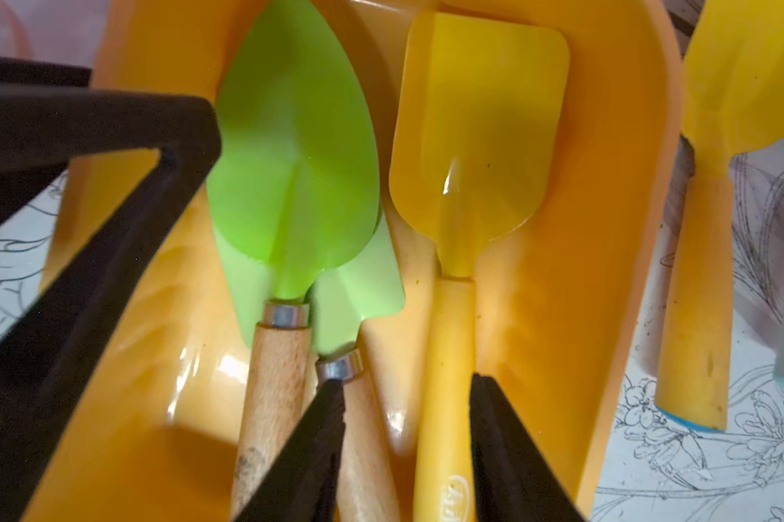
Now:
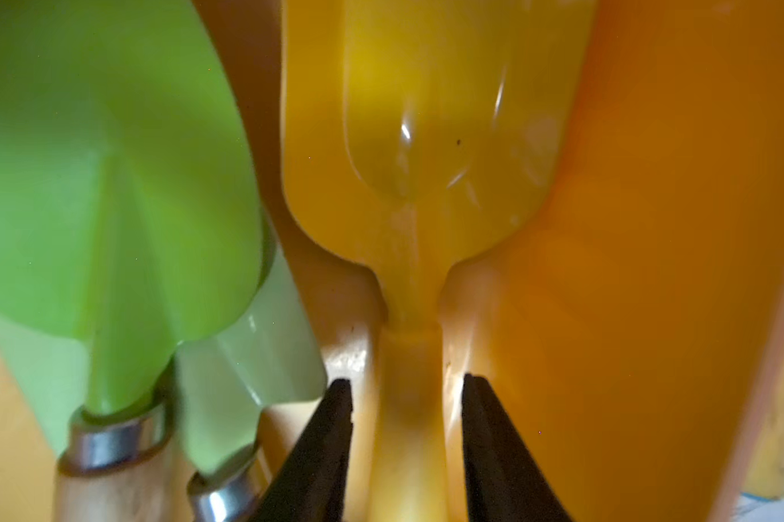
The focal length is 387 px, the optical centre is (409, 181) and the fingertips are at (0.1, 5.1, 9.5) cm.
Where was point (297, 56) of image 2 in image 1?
[404, 114]
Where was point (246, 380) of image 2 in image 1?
[355, 301]
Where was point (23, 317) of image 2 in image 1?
[244, 245]
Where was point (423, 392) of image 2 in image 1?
[466, 312]
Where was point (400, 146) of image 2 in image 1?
[454, 168]
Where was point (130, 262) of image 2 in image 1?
[305, 217]
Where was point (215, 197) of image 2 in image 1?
[355, 183]
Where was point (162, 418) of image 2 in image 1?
[307, 313]
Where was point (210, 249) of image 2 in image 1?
[348, 213]
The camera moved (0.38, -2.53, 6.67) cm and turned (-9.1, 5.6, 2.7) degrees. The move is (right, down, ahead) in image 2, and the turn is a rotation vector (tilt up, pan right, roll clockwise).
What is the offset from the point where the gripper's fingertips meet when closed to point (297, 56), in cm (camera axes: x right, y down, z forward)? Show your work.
Match in image 1: (404, 114)
Lens distortion: small
Without the rotation = (404, 114) rotated by (9.1, -5.6, -2.7) degrees = (360, 49)
Parallax in x = 360 - 297 = 63 px
Pixels from centre = 360 - 409 = -49 px
Depth = (focal length * move right - pixels from centre * move ahead) / parallax = (387 * 0.38 - (-49) * 6.67) / 63 = (147.06 - (-326.83)) / 63 = 473.89 / 63 = 7.5 cm
Right of the camera = (x - centre x) * depth / focal length = (297 - 409) * 7.5 / 387 = -2.2 cm
Down from the camera = (y - centre y) * depth / focal length = (56 - 181) * 7.5 / 387 = -2.4 cm
From the fingertips = (right, down, depth) - fingertips = (-2.2, -2.4, 7.5) - (0.1, 5.1, 9.5) = (-2.3, -7.5, -2.0) cm
Between the fingers? no
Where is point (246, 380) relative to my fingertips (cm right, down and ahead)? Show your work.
Match in image 1: (355, 301)
Lens distortion: small
Without the rotation = (355, 301) rotated by (9.1, -5.6, -2.7) degrees = (323, 241)
Parallax in y = 241 - 380 = -139 px
Pixels from centre = 241 - 181 = 60 px
Depth = (focal length * move down - pixels from centre * move ahead) / parallax = (387 * (-2.53) - 60 * 6.67) / (-139) = (-979.11 - 400.2) / (-139) = -1379.31 / (-139) = 9.9 cm
Right of the camera ~ -4.2 cm
Down from the camera ~ 4.8 cm
From the fingertips = (right, down, depth) - fingertips = (-4.2, 4.8, 9.9) - (0.1, 5.1, 9.5) = (-4.3, -0.3, 0.4) cm
Between the fingers? maybe
